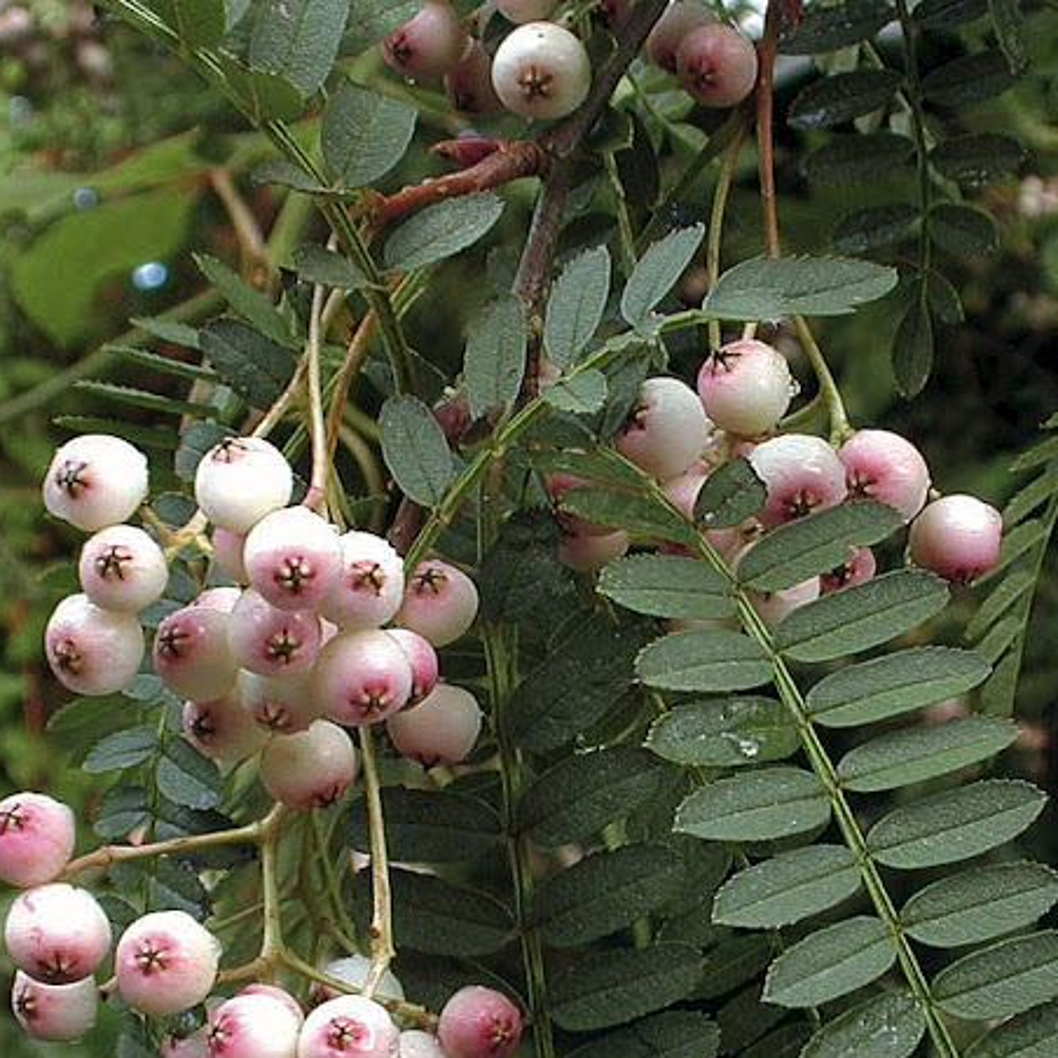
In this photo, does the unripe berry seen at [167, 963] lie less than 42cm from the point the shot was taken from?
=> Yes
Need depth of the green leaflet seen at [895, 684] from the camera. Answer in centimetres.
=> 28.4cm
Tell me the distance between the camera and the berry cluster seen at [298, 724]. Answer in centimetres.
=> 27.5cm
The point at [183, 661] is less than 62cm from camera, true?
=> Yes
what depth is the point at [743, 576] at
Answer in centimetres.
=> 28.9cm
